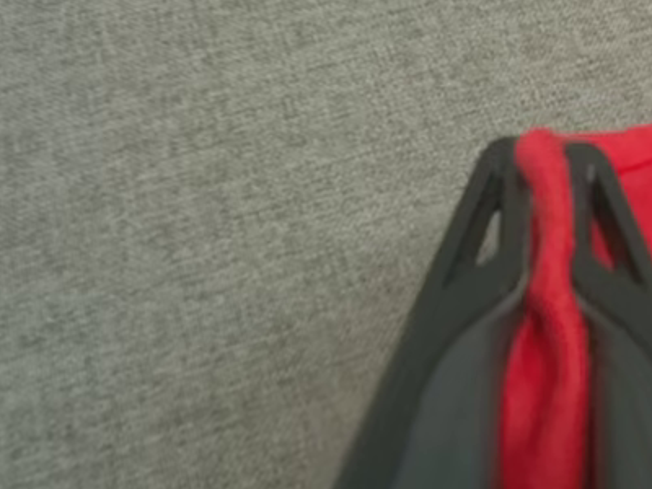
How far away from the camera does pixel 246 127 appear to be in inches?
5.56

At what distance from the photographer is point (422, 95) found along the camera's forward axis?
0.140 m

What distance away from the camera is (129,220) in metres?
0.138

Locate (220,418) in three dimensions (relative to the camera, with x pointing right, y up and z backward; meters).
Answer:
(-0.014, -0.024, -0.126)

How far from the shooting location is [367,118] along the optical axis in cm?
14.0

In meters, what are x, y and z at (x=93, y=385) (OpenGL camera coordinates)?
(-0.032, -0.020, -0.130)

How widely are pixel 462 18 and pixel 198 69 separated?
1.86 inches

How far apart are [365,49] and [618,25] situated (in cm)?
4.7

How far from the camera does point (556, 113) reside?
0.446 ft

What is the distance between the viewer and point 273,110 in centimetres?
14.2

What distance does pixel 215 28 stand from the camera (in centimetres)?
14.9

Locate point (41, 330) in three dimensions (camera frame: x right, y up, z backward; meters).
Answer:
(-0.040, -0.012, -0.133)

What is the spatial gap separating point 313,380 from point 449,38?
2.49 inches

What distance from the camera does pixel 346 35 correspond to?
14.6 centimetres

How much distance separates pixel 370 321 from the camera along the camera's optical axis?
128mm
